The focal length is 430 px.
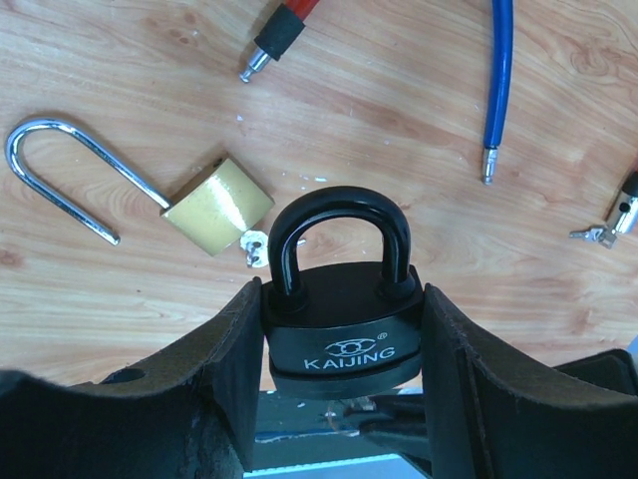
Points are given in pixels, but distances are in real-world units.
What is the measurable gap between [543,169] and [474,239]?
0.086 metres

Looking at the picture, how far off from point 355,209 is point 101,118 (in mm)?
189

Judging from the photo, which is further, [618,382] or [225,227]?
[225,227]

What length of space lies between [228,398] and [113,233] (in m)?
0.217

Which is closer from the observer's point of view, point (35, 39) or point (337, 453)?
point (35, 39)

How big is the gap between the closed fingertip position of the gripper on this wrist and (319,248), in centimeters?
18.8

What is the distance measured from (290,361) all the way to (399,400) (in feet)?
0.299

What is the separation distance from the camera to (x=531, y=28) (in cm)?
29.2

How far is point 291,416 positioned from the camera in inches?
16.94

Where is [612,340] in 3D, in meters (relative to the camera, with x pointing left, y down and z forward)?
(-0.424, 0.146, 0.587)

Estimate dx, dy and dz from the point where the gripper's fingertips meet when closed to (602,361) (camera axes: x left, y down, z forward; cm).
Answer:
(-12.2, 3.8, 3.9)

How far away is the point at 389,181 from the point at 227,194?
121mm

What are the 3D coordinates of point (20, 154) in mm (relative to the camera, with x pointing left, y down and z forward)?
(159, -45, 240)

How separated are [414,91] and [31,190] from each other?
0.789 ft

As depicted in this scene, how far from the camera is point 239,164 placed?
0.277 meters

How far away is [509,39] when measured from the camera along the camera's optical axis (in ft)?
0.895

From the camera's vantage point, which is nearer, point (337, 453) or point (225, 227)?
point (225, 227)

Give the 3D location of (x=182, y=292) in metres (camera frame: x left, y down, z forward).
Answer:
(0.098, 0.039, 0.318)

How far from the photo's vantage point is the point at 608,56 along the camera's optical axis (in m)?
0.325

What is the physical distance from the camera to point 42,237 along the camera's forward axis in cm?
26.7

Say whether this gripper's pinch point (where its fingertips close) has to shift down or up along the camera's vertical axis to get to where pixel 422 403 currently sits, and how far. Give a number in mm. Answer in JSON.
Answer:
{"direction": "down", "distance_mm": 58}

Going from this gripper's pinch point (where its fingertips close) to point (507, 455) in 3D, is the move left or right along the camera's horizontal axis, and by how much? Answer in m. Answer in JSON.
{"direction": "right", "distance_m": 0.021}

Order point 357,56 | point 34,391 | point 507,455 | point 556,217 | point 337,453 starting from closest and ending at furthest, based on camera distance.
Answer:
point 34,391
point 507,455
point 357,56
point 556,217
point 337,453

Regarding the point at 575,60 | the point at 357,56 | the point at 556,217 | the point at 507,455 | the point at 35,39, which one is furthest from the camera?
the point at 556,217

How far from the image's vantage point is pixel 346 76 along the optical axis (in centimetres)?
27.1

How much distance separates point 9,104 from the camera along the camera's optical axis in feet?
0.746

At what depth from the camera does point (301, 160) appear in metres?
0.292
